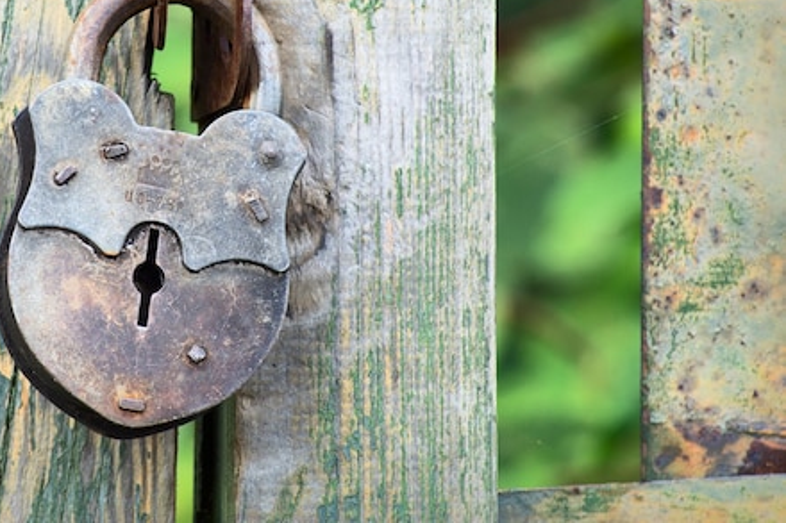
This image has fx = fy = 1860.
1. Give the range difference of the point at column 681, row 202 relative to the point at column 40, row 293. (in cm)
~9.2 centimeters
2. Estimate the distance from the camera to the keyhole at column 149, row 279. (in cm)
~54.8 centimeters
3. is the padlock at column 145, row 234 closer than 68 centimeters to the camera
yes
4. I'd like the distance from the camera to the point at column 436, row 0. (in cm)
~59.4 centimeters
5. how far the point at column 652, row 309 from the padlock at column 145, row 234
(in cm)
~18.9 centimeters
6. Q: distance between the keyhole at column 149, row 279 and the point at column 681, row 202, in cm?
~19.3 centimeters
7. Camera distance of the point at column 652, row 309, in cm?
~62.4 centimeters
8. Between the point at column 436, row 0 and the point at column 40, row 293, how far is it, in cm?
~16.2 centimeters
